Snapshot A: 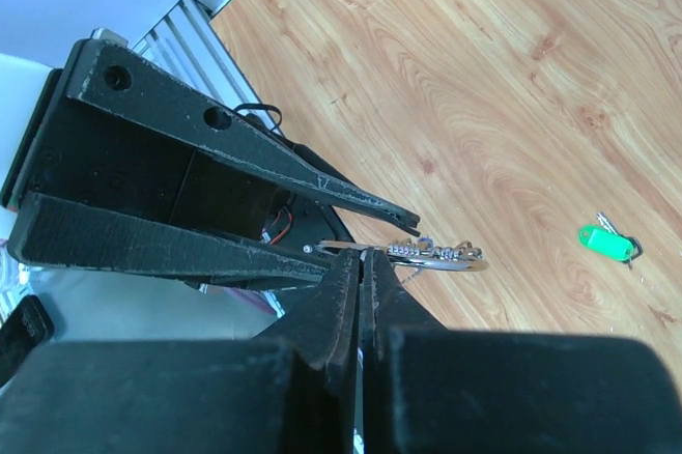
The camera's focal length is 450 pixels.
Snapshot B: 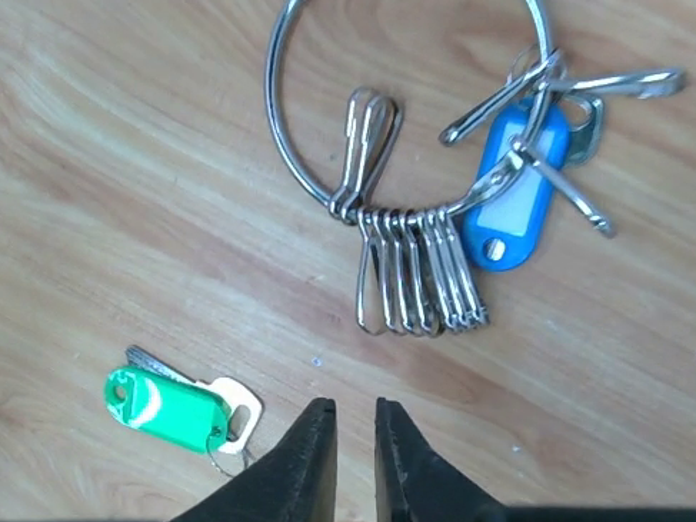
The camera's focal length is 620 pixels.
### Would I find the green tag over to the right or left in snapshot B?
left

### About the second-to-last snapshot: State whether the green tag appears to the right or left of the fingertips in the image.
right

